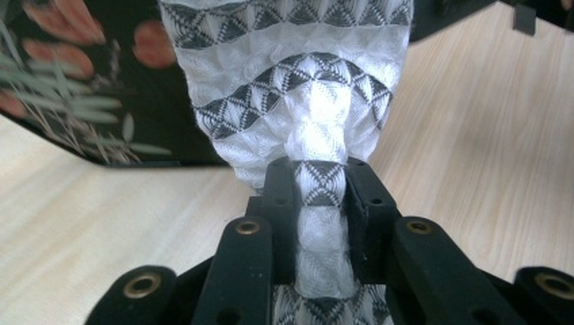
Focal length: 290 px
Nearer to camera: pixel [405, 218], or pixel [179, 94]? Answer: pixel [405, 218]
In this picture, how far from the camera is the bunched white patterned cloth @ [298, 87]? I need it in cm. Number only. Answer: 8.7
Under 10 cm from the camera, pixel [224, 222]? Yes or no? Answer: no
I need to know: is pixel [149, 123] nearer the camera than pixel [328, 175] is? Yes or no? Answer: no
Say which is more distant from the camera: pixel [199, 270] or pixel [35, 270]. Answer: pixel [35, 270]
